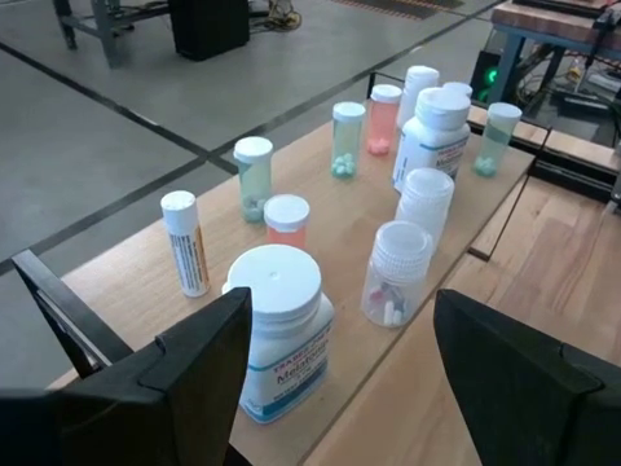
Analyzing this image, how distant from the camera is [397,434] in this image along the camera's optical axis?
35.5 centimetres

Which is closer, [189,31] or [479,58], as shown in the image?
[479,58]

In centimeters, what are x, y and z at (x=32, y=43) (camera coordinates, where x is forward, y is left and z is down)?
(328.2, 218.2, -149.0)

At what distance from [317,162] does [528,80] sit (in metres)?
2.501

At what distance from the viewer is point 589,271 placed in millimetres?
504

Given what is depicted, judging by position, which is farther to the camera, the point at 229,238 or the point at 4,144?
the point at 4,144

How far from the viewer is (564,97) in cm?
238.8

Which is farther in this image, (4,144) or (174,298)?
(4,144)

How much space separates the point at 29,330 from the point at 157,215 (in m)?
0.653

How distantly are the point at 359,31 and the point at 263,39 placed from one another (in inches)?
35.51

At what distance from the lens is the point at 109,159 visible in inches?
84.02

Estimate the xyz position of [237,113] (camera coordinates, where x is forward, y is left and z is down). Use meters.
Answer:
(2.548, 0.444, -0.726)

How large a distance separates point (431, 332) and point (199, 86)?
2774 millimetres

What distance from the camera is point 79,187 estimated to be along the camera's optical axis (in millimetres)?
1958

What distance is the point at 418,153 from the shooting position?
0.325 meters

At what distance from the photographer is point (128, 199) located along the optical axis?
1.896m

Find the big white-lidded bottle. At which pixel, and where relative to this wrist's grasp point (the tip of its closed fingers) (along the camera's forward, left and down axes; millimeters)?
[273,329], offset (58, 26, 19)

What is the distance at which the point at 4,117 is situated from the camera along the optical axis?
95.26 inches
